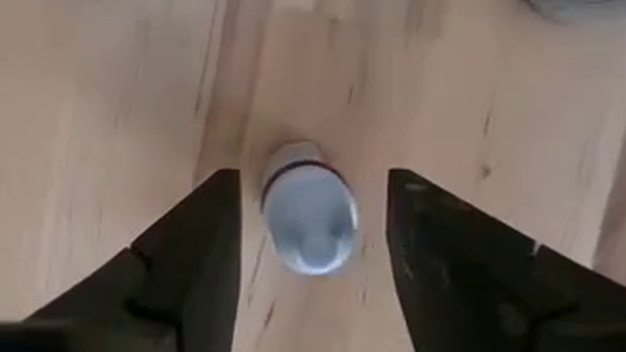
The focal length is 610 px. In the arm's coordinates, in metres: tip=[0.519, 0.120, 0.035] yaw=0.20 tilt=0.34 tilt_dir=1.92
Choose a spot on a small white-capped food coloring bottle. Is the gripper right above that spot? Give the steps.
Small white-capped food coloring bottle: pixel (307, 211)
Going straight down, the gripper lands at: (320, 190)
Gap right in the image ≈ -0.003 m
Gap up in the image ≈ -0.003 m
Image right, in the arm's axes = (cos(yaw), sin(yaw)) = (cos(0.20), sin(0.20)) = (0.980, 0.199)
Image up, in the arm's axes = (-sin(yaw), cos(yaw)) = (-0.199, 0.980)
Move = gap right × image right + gap up × image up = -0.003 × (0.980, 0.199) + (-0.003) × (-0.199, 0.980) = (-0.002, -0.004) m
New position = tip + move = (0.519, 0.120) + (-0.002, -0.004) = (0.517, 0.116) m
Length of the move = √((-0.002)² + (-0.004)²) = 0.004 m
Lined up (within 0.02 m)? 0.004 < 0.02, so yes
